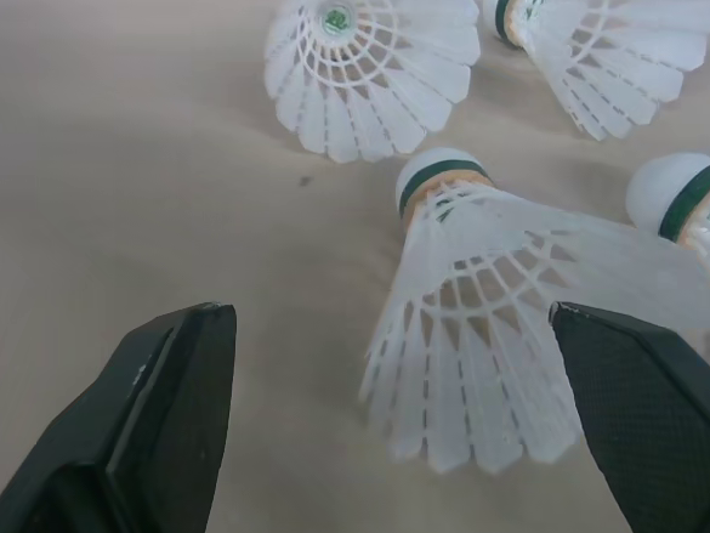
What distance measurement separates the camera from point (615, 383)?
79mm

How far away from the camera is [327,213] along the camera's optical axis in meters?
0.150

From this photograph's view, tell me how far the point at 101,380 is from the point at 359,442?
0.192ft

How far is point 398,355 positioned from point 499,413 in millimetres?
25

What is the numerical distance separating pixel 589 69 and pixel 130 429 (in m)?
0.175

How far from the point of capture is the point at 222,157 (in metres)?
0.158

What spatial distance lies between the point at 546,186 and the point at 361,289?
0.075 m

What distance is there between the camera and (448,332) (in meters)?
0.111

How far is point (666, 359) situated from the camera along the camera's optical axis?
0.225 feet

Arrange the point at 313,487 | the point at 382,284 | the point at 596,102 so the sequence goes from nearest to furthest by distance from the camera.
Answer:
the point at 313,487
the point at 382,284
the point at 596,102

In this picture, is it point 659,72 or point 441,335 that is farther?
point 659,72

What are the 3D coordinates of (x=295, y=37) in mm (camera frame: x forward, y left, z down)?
(159, 20, -77)

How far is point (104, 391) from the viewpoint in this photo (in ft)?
0.200

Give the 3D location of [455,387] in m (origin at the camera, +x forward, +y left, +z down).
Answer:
(0.103, -0.022, 0.027)

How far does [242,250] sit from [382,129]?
6.0 cm

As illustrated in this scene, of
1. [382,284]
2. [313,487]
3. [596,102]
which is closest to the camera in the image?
[313,487]

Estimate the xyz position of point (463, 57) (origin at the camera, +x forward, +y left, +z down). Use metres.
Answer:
(0.152, -0.034, -0.067)

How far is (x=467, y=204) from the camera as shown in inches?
4.86

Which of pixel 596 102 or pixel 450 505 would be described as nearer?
pixel 450 505

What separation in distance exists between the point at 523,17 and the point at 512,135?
1.82 inches

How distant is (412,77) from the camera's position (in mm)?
155

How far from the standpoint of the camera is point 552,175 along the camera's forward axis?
159 mm
